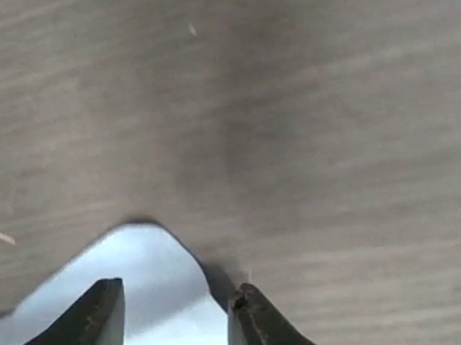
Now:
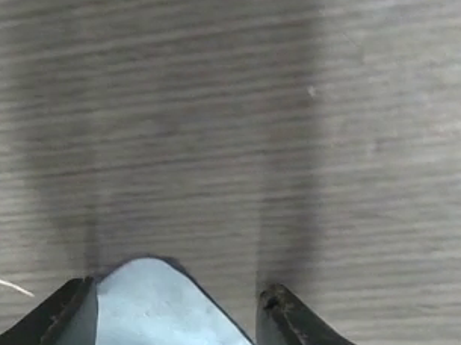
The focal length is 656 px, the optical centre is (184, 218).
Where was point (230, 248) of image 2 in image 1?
[161, 181]
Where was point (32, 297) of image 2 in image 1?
[14, 245]
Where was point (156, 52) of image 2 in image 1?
[60, 16]
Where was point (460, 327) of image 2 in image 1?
[380, 233]
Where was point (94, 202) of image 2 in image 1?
[43, 153]
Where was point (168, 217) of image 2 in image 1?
[104, 159]
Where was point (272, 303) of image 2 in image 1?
on the gripper
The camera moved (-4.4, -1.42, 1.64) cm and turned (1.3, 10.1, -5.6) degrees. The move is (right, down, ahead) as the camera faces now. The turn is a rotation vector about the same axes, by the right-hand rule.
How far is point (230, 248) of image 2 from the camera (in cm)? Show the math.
Same point in image 1: (161, 181)
Lens distortion: small
With the camera's turn undone = (161, 181) rotated by (-1.3, -10.1, 5.6) degrees = (47, 187)
Parallax in x = 47 - 230 = -183 px
Pixels from centre = 47 - 184 = -137 px
Depth = (focal length × move right - pixels from centre × move ahead) / parallax = (656 × (-4.4) - (-137) × 1.64) / (-183) = (-2886.4 - (-224.68)) / (-183) = -2661.72 / (-183) = 14.5 cm
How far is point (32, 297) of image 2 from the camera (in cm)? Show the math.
Same point in image 1: (14, 245)
Lens distortion: small
With the camera's turn undone = (14, 245) rotated by (-1.3, -10.1, 5.6) degrees = (-120, 238)
Parallax in x = -120 - 32 = -152 px
Pixels from centre = -120 - 184 = -304 px
Depth = (focal length × move right - pixels from centre × move ahead) / parallax = (656 × (-4.4) - (-304) × 1.64) / (-152) = (-2886.4 - (-498.56)) / (-152) = -2387.84 / (-152) = 15.7 cm
